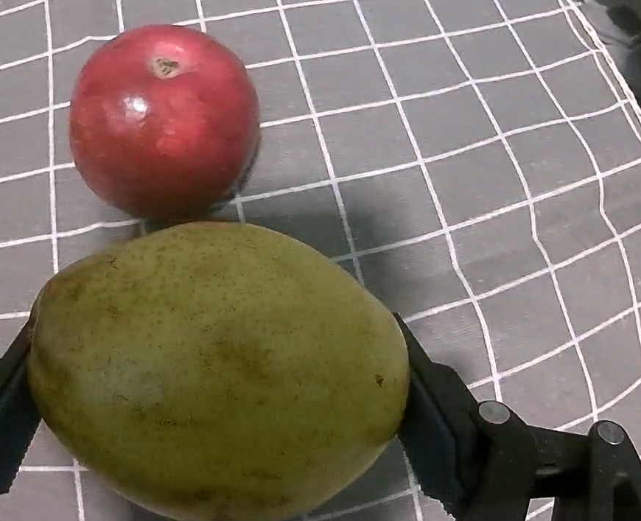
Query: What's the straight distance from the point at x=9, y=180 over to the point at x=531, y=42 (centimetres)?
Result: Close to 27.3 cm.
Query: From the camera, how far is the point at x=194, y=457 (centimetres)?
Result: Maybe 7.3 cm.
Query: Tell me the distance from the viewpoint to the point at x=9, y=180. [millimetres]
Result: About 169 mm from the camera.
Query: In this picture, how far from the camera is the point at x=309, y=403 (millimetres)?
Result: It's roughly 79 mm from the lens.
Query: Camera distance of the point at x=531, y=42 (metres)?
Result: Estimated at 0.206 m.
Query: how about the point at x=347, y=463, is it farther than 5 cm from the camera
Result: yes
